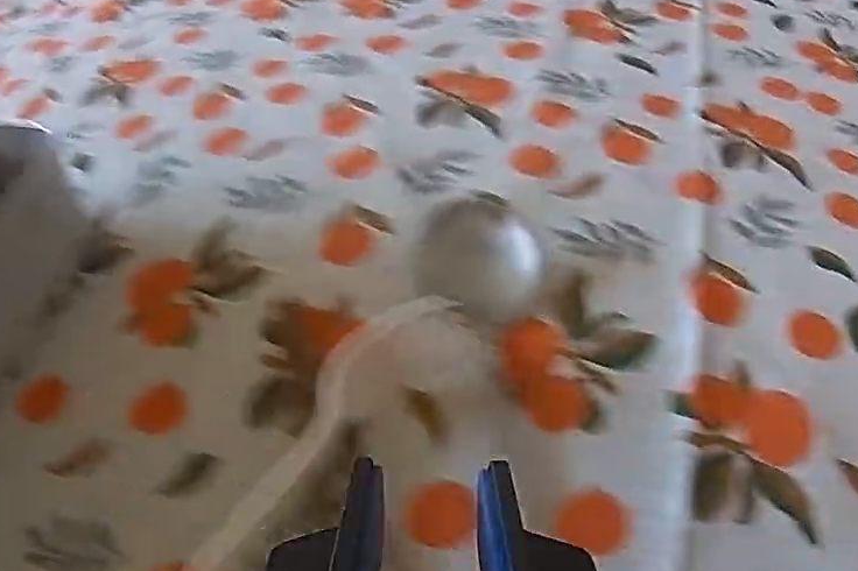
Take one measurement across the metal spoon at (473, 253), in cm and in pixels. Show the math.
True size ≈ 4.8 cm
Edge pixels: (424, 224), (539, 293)
Apparent size = √((539 − 424)² + (293 − 224)²) = 134 px
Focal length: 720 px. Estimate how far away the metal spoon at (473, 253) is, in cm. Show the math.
Depth = focal length × true size / apparent size = 720 × 4.8 / 134 = 25.8 cm
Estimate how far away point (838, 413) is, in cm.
20.7
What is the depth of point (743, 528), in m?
0.19
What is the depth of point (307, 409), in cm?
22.5
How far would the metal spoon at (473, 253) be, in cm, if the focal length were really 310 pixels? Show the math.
Depth = focal length × true size / apparent size = 310 × 4.8 / 134 = 11.1 cm
